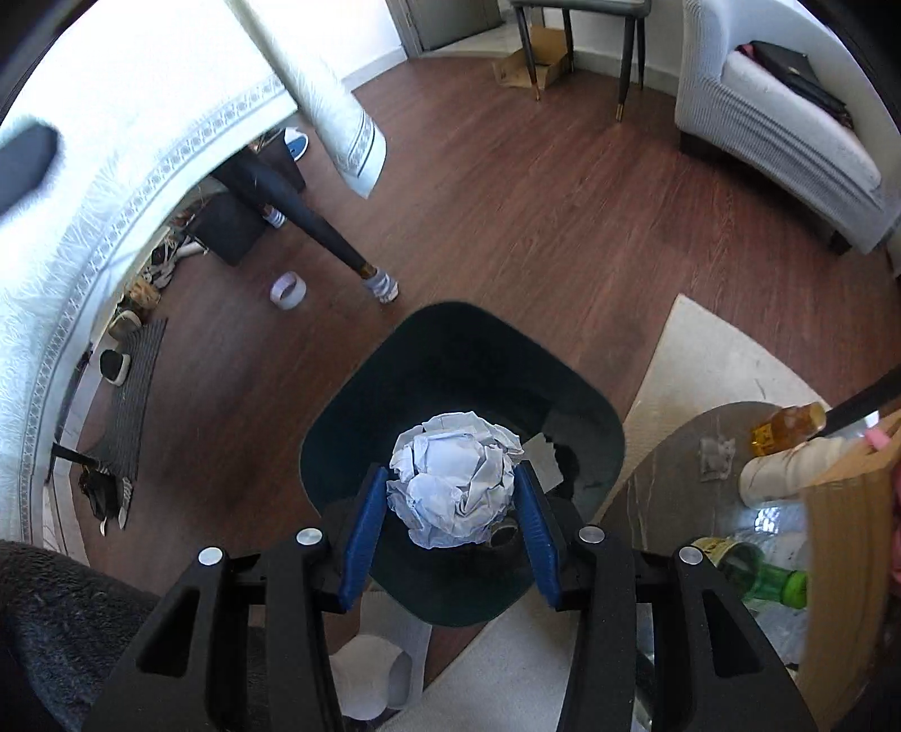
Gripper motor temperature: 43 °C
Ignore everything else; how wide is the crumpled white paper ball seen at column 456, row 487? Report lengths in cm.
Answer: 4.7
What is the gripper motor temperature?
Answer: The gripper motor temperature is 43 °C.
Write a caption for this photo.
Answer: A gripper holds a crumpled ball of white paper over a dark bin.
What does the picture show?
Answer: It shows a black and blue gripper holding crumpled paper above a dark bin in a room with a wood-look floor, a cloth-covered table and a pale armchair.
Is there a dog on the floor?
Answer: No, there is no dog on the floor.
